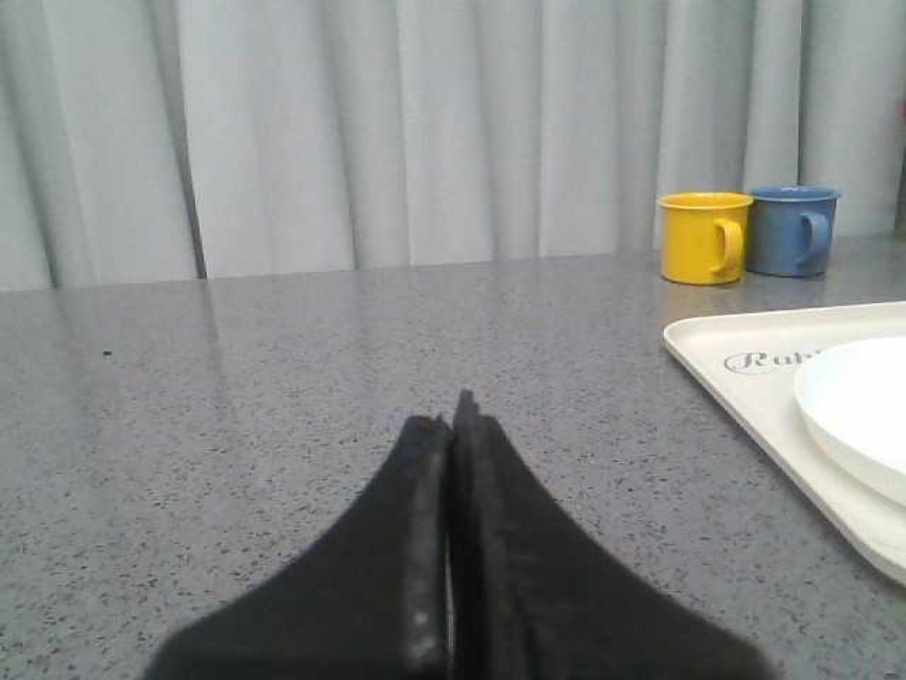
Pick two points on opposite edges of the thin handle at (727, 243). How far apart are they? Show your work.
Physical size: about 4.5 cm
Edge pixels: (725, 272), (730, 220)
Size in the image = sqrt((730 - 725)^2 + (272 - 220)^2) = 52 px
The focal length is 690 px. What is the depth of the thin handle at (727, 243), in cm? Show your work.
Depth = focal length * physical size / size in the image = 690 * 4.5 / 52 = 59.7 cm
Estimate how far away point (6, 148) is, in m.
0.670
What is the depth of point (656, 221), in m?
0.725
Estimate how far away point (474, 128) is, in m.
0.678
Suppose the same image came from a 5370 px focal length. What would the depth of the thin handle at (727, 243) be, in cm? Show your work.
Depth = focal length * physical size / size in the image = 5370 * 4.5 / 52 = 464.7 cm
